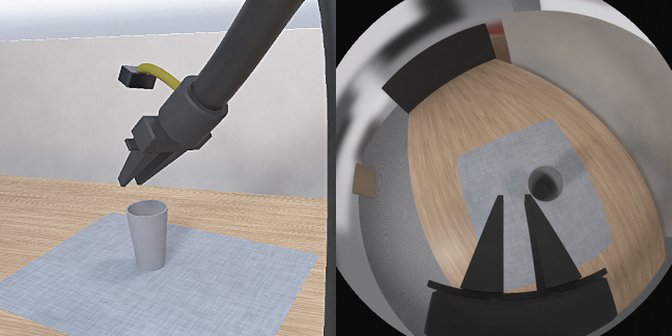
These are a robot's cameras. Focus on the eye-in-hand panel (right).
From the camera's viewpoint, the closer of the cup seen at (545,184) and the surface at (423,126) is the cup seen at (545,184).
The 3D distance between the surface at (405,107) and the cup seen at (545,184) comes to 101.2 cm.
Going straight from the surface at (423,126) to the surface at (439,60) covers 48.0 cm.
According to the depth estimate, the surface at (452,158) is 40.3 cm from the camera.
